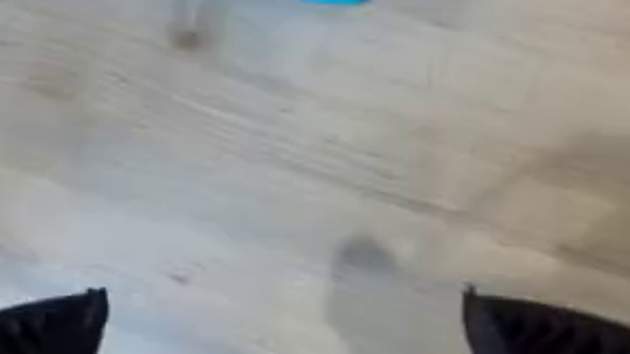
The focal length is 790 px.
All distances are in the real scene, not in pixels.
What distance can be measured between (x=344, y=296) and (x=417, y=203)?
6.1cm

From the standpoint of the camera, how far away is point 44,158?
45.0cm

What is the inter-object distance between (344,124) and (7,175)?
0.202 m

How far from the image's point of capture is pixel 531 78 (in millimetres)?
389

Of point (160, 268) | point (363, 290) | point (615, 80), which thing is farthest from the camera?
point (160, 268)

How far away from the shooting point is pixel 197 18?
429 mm

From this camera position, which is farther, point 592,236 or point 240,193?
point 240,193

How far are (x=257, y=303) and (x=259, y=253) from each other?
0.088 feet

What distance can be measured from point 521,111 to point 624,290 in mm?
98

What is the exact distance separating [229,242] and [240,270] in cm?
1.6

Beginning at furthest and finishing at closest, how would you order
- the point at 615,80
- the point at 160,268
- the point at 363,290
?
1. the point at 160,268
2. the point at 363,290
3. the point at 615,80

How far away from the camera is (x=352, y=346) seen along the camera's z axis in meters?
0.408

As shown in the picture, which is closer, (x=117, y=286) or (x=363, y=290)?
(x=363, y=290)

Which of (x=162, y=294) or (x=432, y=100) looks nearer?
(x=432, y=100)

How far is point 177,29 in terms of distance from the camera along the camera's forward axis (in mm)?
432

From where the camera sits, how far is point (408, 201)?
0.402m

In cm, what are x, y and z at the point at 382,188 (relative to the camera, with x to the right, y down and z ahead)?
(3.4, 0.6, 40.5)

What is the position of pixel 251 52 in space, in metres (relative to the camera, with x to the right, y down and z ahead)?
(-0.034, -0.065, 0.422)

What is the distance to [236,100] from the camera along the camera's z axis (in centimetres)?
42.4

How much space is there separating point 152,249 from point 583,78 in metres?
0.239

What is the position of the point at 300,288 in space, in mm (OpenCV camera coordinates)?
(-8, 59, 415)

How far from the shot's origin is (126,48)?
1.439 ft

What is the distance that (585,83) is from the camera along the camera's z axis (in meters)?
0.384
